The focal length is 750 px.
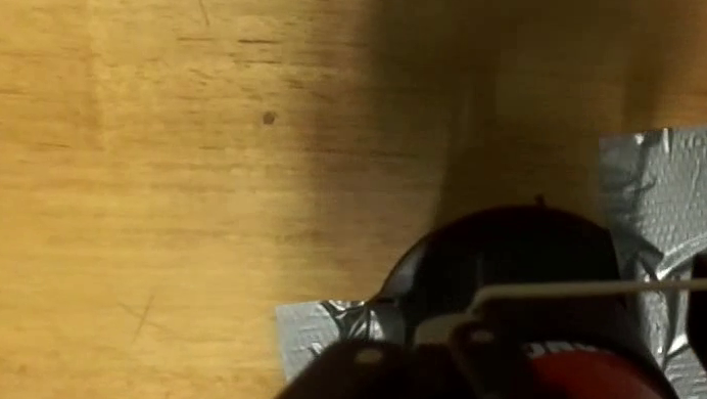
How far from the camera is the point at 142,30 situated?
24.0 cm

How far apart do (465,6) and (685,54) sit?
0.237ft

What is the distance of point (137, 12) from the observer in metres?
0.239

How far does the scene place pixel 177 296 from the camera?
0.878 ft

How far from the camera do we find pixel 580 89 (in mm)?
233

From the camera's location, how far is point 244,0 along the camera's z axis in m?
0.235

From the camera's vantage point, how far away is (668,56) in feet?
0.746

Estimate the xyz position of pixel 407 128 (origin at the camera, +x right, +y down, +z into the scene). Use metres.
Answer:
(0.018, -0.023, 0.242)

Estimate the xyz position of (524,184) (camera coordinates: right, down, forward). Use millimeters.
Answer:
(57, -5, 244)

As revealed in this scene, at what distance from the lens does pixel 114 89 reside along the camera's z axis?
0.810 ft

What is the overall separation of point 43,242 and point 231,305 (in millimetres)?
63

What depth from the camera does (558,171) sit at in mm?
242

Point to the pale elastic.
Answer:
(611, 291)

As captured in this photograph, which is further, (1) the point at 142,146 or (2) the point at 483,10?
(1) the point at 142,146

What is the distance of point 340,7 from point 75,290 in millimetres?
131

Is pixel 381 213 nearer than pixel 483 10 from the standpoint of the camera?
No

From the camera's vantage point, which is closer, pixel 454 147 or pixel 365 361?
pixel 365 361

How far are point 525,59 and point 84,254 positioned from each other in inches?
6.24
